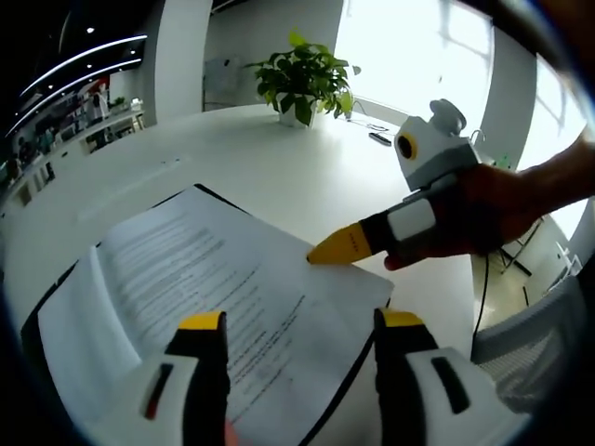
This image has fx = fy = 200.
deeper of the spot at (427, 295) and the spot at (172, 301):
spot at (427, 295)
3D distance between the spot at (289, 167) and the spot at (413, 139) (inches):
10
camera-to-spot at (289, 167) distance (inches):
15
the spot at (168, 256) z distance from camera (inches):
7
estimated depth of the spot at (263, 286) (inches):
6
